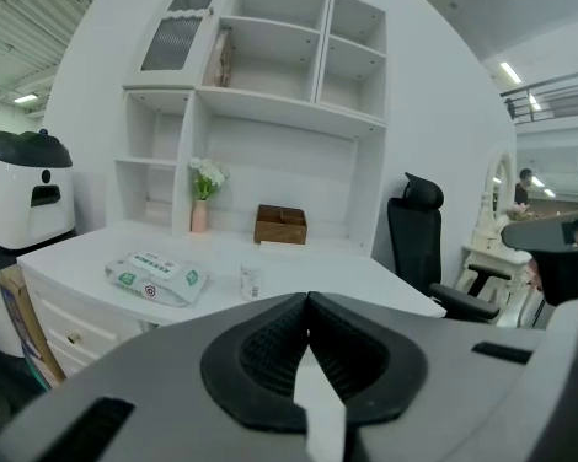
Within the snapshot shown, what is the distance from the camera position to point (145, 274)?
0.283 meters

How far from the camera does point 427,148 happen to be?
2.756 feet

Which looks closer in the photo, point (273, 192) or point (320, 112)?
point (320, 112)

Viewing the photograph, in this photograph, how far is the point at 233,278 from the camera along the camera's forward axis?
16.26 inches

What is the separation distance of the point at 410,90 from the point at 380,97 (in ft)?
1.516

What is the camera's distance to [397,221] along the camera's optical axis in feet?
2.456

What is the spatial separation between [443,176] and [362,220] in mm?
740

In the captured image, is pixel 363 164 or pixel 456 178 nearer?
pixel 363 164

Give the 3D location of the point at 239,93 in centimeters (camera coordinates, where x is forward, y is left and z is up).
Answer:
(48.9, 16.8, 42.8)

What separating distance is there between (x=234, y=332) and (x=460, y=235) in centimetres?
158.4

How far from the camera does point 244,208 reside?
81.2cm

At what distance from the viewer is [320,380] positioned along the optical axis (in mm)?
323

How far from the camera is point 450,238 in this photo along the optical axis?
1.022 m

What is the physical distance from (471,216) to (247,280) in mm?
1598

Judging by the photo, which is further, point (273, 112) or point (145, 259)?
point (273, 112)

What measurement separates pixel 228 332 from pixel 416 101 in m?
1.281

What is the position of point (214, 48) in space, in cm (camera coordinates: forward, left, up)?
(45.4, 28.4, 63.0)

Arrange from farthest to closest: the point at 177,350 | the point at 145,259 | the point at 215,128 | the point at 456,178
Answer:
the point at 456,178 > the point at 215,128 > the point at 145,259 > the point at 177,350

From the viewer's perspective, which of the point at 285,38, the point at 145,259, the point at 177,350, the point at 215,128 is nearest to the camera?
the point at 177,350

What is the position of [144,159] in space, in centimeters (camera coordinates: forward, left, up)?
(50.4, 48.0, 22.0)

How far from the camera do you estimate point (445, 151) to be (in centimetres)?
86.1

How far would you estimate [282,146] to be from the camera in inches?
30.10

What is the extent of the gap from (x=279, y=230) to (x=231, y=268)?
257 millimetres
